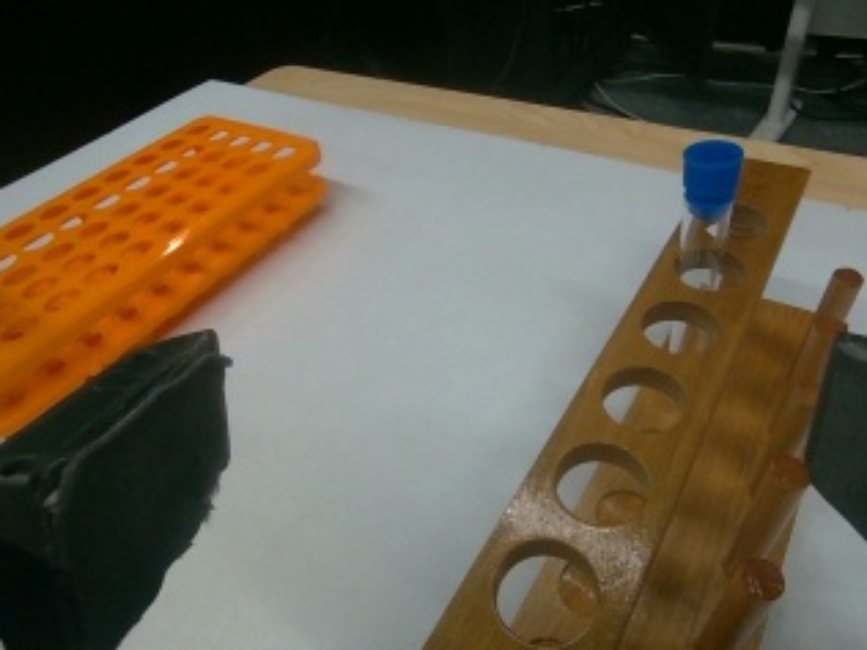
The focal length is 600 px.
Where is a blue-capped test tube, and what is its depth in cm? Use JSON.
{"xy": [711, 157], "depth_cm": 17.0}
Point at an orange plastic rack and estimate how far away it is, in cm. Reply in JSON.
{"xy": [69, 286], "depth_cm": 30.4}
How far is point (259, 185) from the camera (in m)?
0.356
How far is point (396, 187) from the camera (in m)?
0.421
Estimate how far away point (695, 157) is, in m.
0.172
